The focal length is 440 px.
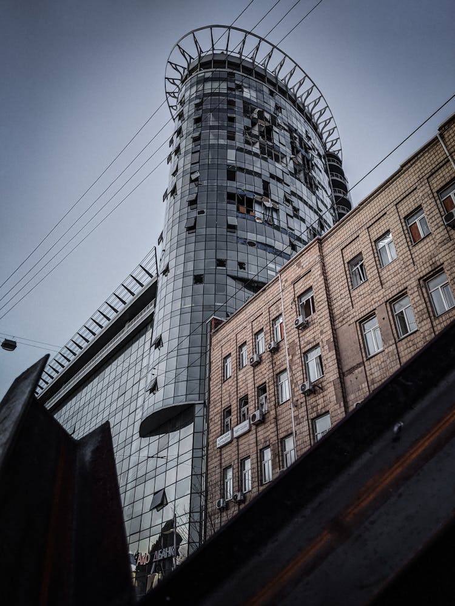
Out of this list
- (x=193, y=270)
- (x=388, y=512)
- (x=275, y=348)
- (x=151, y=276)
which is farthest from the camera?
(x=151, y=276)

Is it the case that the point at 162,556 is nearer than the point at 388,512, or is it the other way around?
the point at 388,512

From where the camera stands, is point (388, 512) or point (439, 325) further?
point (439, 325)

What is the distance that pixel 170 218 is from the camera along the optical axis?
39375mm

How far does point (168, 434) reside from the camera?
27.8 meters

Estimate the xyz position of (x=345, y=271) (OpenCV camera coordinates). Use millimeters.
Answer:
(4824, -1277, 17906)

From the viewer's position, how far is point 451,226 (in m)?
14.0

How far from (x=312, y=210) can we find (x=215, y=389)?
2776 centimetres

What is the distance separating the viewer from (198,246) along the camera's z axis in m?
35.1

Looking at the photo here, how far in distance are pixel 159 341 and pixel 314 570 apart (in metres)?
28.4

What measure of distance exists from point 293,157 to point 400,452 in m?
47.9

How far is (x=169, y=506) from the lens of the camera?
2458 centimetres

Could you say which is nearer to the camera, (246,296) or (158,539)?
(158,539)

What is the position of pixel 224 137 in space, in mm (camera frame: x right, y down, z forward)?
(-336, -16653, 44125)

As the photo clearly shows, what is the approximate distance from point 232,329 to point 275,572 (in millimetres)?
21778

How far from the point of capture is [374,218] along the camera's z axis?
1730 centimetres

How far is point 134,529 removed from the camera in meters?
26.8

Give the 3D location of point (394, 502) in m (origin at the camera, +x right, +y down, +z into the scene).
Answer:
(1.18, 1.41, 3.08)

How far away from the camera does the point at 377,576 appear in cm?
280

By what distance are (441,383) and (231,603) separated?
7.41 feet

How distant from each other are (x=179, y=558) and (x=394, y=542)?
22.3m

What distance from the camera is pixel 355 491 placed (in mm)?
3215

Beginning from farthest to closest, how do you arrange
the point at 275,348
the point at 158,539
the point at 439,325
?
the point at 158,539 > the point at 275,348 > the point at 439,325
